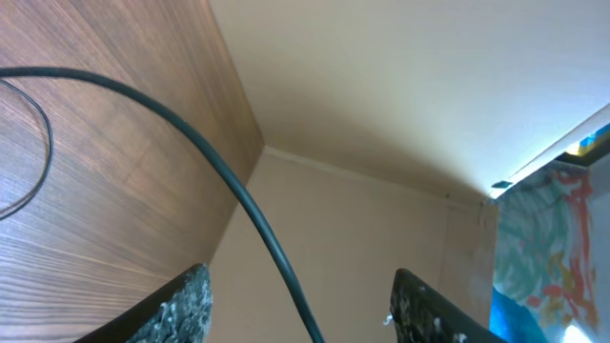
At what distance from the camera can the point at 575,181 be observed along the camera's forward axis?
2468mm

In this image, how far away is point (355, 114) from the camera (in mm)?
764

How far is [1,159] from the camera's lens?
350 mm

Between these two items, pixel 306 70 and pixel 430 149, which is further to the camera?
pixel 430 149

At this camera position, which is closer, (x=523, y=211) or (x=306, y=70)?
(x=306, y=70)

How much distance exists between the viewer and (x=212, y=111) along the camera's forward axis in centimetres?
71.7

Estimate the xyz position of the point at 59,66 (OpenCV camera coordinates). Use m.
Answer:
(-0.306, -0.132, 0.380)

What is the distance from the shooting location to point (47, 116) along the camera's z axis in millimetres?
382

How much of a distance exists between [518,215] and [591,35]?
237.3 cm

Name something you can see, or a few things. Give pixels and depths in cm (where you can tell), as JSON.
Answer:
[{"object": "black cable", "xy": [244, 199]}, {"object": "beige wall", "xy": [382, 124], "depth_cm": 76.6}]

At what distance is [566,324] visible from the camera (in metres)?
2.01

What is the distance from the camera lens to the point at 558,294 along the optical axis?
2094mm

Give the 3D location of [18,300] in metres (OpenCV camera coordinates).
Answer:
(-0.386, 0.173, 0.412)

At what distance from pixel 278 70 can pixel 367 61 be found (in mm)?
211

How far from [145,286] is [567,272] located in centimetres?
268.9

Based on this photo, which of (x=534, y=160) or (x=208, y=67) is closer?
(x=208, y=67)

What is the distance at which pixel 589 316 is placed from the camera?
2014 millimetres

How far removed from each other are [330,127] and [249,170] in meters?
0.32
